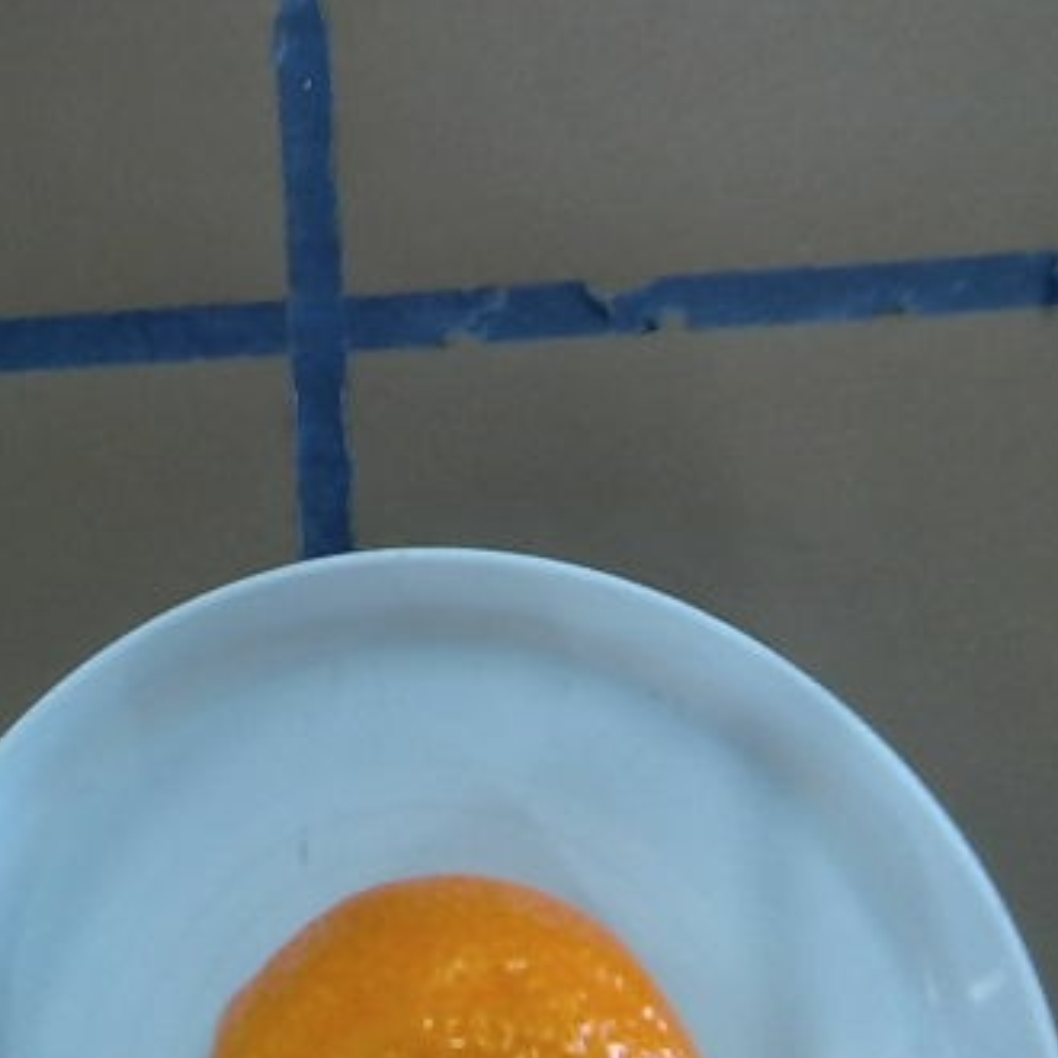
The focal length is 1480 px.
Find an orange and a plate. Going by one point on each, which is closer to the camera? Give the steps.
Orange: at (453, 1011), depth ≈ 20.4 cm
Plate: at (331, 729), depth ≈ 24.3 cm
Depths: 20.4 < 24.3
Closer to the camera: orange
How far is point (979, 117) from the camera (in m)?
0.257
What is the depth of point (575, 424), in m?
0.255
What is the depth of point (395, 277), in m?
0.261
